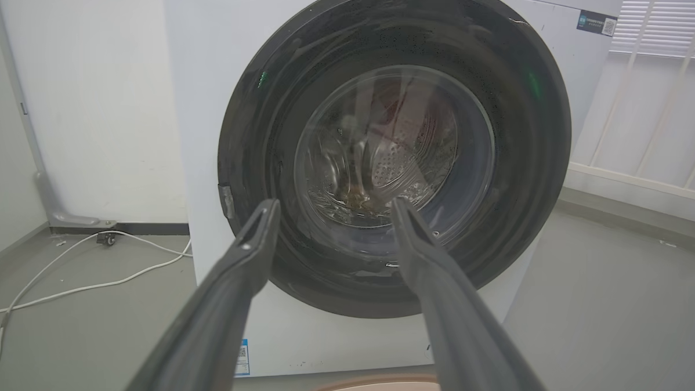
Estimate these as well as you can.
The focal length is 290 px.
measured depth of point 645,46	111.9 centimeters
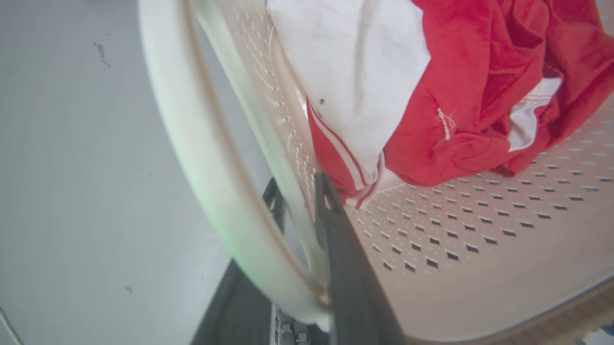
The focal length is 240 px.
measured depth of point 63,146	37.3 centimeters
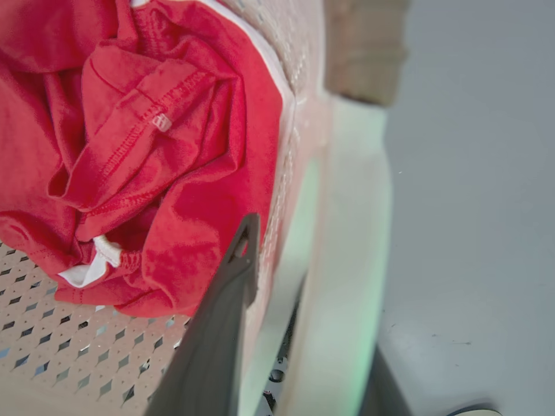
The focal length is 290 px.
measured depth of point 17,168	16.9 centimeters
